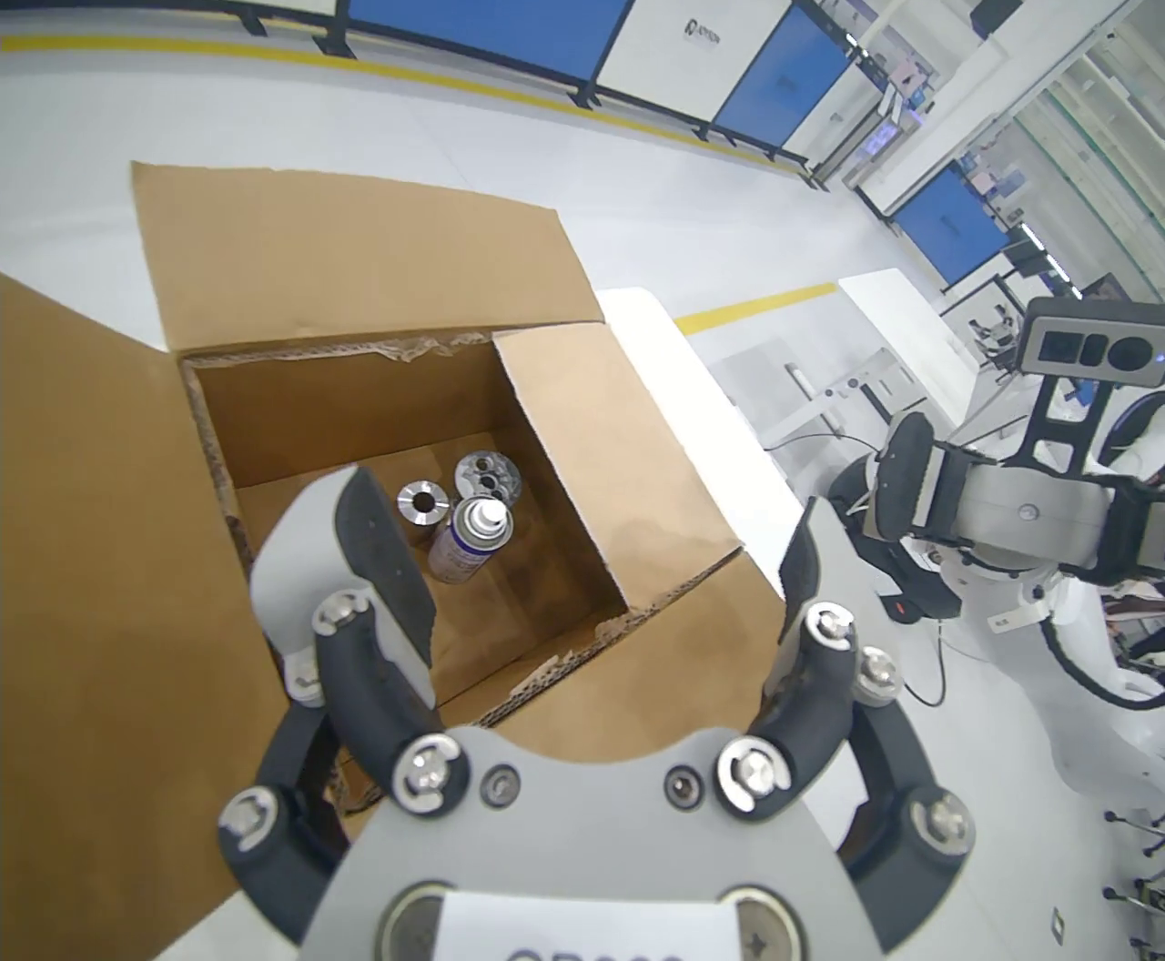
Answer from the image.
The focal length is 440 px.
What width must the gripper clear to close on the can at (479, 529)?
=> 3.9 cm
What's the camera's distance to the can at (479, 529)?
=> 30.6 cm
